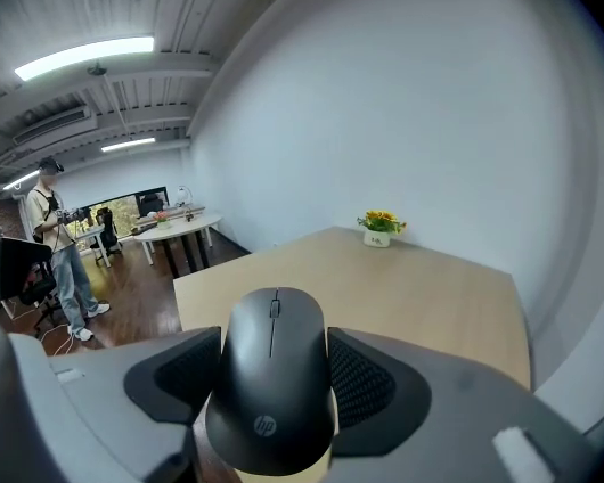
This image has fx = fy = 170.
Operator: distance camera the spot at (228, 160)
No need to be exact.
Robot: 2.24 m.
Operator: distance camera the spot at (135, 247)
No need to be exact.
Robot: 3.30 m.
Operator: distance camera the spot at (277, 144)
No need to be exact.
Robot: 1.44 m.
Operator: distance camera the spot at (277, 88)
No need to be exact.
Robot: 1.22 m.
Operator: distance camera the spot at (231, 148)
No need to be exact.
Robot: 2.10 m.
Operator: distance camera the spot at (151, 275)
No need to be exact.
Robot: 2.10 m.
